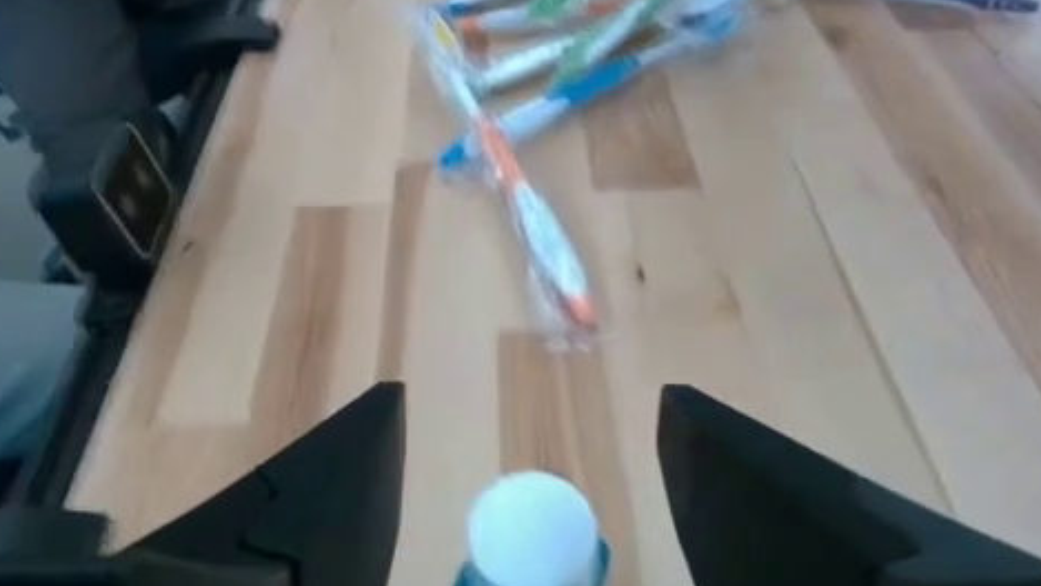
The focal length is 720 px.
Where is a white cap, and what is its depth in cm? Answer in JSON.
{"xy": [531, 516], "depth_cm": 12.6}
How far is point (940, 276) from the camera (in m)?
0.27
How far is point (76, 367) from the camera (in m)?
0.27
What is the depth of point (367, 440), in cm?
8.4
